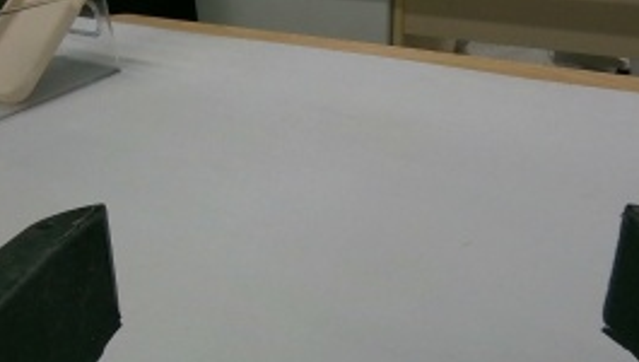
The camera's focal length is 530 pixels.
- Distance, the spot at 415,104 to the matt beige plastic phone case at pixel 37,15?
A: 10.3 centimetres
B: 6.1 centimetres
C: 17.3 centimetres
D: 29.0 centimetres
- D
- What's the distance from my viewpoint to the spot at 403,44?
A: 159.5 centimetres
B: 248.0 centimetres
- A
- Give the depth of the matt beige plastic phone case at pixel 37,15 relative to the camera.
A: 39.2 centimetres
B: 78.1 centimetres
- A
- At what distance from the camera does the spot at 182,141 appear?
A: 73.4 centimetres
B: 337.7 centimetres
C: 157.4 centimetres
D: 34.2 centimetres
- D
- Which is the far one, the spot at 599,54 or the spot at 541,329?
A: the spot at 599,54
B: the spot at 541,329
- A
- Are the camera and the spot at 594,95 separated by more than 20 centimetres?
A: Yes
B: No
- A
